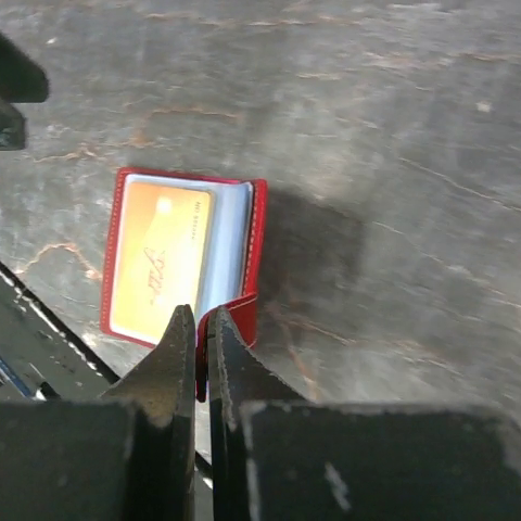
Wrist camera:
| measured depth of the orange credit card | 26.0 cm |
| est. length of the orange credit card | 8.9 cm |
